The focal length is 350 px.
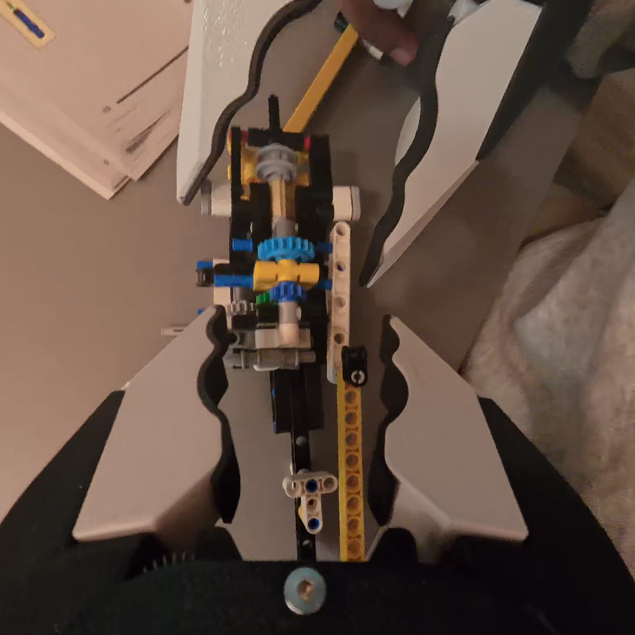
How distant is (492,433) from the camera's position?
0.259 ft

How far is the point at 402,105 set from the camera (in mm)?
226

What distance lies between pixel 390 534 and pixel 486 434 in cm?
3.4

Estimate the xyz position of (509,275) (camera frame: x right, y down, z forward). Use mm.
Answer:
(126, -26, 239)

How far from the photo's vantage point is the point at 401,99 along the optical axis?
0.23 metres

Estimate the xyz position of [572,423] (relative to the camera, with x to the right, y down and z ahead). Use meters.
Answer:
(0.119, 0.051, 0.164)

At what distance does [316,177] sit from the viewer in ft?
0.52

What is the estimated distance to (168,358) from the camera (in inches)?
3.99

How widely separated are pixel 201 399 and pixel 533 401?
181mm

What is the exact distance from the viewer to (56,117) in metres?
0.17

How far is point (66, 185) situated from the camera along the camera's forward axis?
17.3cm

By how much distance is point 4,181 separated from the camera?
166 mm

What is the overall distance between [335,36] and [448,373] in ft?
0.71

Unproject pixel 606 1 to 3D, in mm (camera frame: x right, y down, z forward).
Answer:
(151, -163, 205)

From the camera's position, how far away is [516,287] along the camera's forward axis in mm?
232
